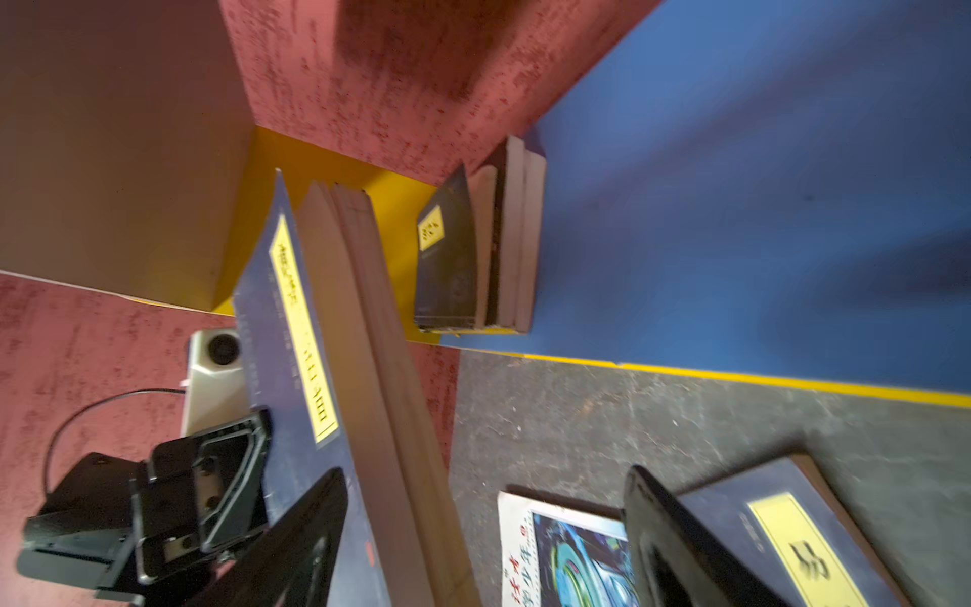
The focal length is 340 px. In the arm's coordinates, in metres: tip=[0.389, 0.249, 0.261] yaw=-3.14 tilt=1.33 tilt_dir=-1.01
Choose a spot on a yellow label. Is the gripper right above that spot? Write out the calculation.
Yellow label: pixel (281, 249)
Going straight down, the gripper lands at: (879, 487)
Gap right in the picture: about -0.060 m
Gap up in the picture: about 0.094 m
Picture right, in the arm's axes = (cos(yaw), sin(yaw)) = (cos(-3.14), sin(-3.14)) = (-1.000, -0.002)
Picture up, in the arm's axes = (-sin(yaw), cos(yaw)) = (0.002, -1.000)
Move = gap right * picture right + gap up * picture up = -0.060 * (-1.000, -0.002) + 0.094 * (0.002, -1.000) = (0.060, -0.094) m
Goal = tip + move = (0.389, 0.249) + (0.060, -0.094) = (0.449, 0.155) m
Length of the move = sqrt(0.060^2 + (-0.094)^2) = 0.112 m
Lined up (within 0.02 m)? 0.112 >= 0.02, so no
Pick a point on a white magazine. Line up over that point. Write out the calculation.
White magazine: pixel (564, 549)
Going straight down, the gripper lands at: (879, 487)
Gap right in the picture: about -0.270 m
Gap up in the picture: about -0.053 m
Picture right, in the arm's axes = (cos(yaw), sin(yaw)) = (cos(-3.14), sin(-3.14)) = (-1.000, -0.002)
Picture up, in the arm's axes = (-sin(yaw), cos(yaw)) = (0.002, -1.000)
Move = gap right * picture right + gap up * picture up = -0.270 * (-1.000, -0.002) + (-0.053) * (0.002, -1.000) = (0.270, 0.054) m
Goal = tip + move = (0.389, 0.249) + (0.270, 0.054) = (0.659, 0.303) m
Length of the move = sqrt(0.270^2 + 0.054^2) = 0.275 m
Lined up before moving (within 0.02 m)? 0.275 >= 0.02, so no
